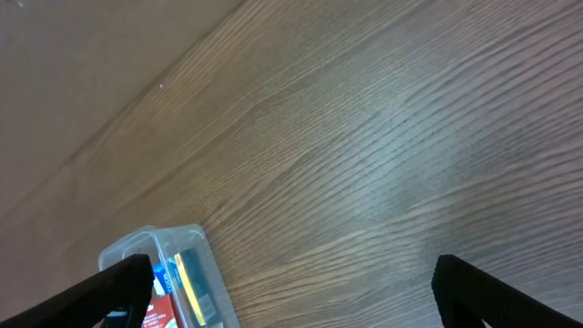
- Could you tell me how far to the left or right the container at (203, 305) is from the fingers? Round it.
- left by 13 cm
- To point my fingers straight at the container at (203, 305), up or down in my image?
- down
- How far ahead of the fingertips, along the approach axis, is the container at (203, 305)? Round it.
- 23 cm
